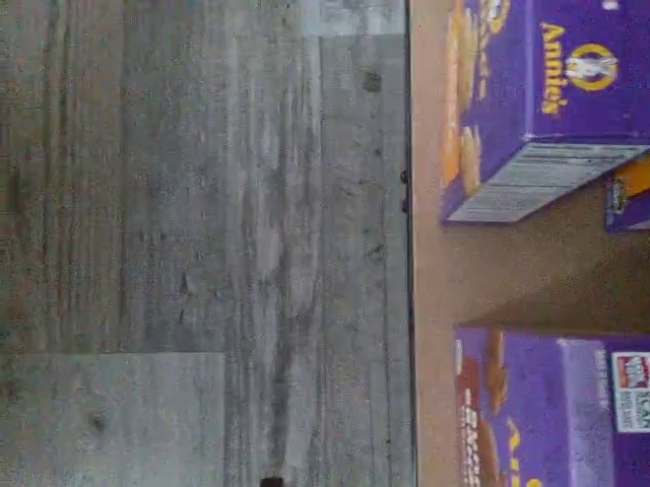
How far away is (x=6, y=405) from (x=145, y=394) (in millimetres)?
106

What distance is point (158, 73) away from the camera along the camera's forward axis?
1.602 ft

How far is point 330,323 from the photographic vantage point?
46.8 centimetres

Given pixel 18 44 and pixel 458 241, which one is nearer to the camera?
pixel 458 241

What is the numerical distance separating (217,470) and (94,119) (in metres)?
0.287

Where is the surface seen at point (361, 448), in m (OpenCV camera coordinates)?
(0.020, 0.145, 0.459)

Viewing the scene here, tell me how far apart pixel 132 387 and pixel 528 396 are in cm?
32.8

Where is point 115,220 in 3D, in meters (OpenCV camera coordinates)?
(-0.170, -0.026, 0.478)

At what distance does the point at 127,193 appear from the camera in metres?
0.479

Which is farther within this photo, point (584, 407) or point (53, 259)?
point (53, 259)

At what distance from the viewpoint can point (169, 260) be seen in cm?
47.4

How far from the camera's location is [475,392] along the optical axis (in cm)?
32.1

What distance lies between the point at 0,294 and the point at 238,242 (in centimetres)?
18.6

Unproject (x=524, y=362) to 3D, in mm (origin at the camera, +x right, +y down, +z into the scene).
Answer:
(74, 42, 237)

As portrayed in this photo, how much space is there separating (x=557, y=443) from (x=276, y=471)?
0.974 feet

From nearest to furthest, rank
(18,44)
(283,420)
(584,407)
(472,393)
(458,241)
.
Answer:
(584,407), (472,393), (458,241), (283,420), (18,44)

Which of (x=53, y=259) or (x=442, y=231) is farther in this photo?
(x=53, y=259)

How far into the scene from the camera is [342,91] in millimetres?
485

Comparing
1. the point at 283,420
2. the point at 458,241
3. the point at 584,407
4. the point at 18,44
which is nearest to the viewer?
the point at 584,407

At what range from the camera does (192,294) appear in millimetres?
471

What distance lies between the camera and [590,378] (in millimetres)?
194

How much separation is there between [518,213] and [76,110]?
0.349 m

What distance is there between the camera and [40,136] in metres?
0.485
